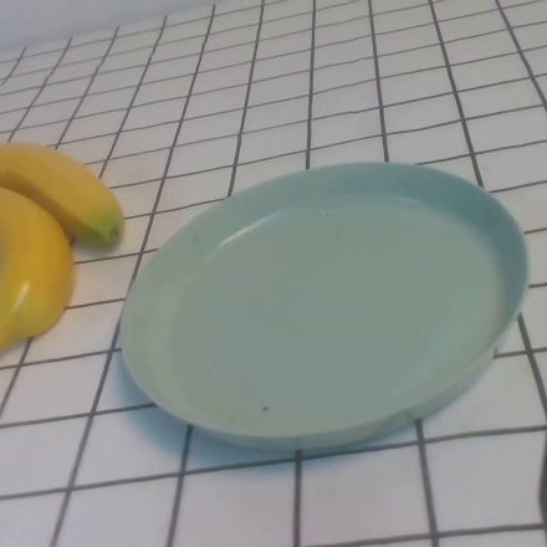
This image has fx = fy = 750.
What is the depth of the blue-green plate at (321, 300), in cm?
32.3
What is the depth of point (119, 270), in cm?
40.6
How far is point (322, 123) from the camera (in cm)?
48.3
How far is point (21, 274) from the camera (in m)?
0.369
